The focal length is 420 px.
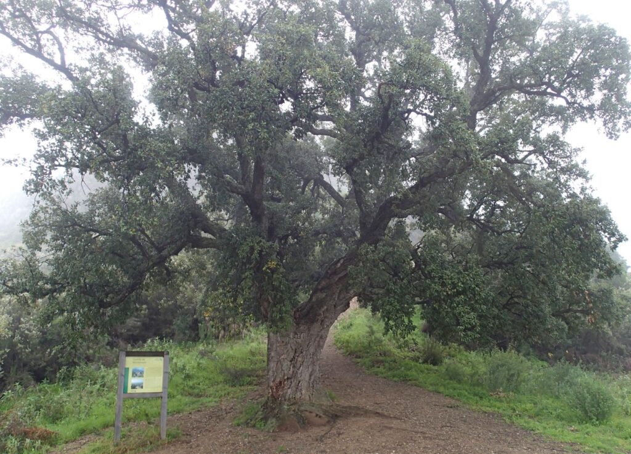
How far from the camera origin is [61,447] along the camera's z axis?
7.05 m

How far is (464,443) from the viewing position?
21.5ft

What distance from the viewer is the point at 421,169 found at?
869cm

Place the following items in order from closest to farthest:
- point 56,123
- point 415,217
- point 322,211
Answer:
point 56,123 → point 415,217 → point 322,211

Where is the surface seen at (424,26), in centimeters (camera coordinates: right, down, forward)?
(271, -498, 1034)

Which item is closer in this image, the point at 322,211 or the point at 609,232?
the point at 609,232

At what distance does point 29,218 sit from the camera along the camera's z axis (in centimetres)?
853

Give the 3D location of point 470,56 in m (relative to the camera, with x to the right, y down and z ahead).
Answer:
(3.77, -4.16, 10.16)

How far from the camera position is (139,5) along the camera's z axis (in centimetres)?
985

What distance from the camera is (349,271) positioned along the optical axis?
795cm

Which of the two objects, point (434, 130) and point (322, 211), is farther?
point (322, 211)

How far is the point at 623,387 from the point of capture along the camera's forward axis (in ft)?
39.8

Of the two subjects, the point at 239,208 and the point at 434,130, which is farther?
the point at 239,208

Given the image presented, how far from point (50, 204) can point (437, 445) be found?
9377 millimetres

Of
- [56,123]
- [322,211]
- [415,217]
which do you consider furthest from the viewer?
[322,211]

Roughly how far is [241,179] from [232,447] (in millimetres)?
5687

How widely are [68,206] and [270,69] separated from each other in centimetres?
581

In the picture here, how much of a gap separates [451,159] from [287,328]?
459cm

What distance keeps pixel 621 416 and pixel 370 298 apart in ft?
18.7

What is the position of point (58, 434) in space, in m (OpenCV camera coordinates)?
(-4.59, 3.71, 7.47)

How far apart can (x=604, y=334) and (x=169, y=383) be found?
1715 centimetres

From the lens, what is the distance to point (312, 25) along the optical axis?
30.1 ft

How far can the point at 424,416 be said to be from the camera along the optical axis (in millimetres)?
8148
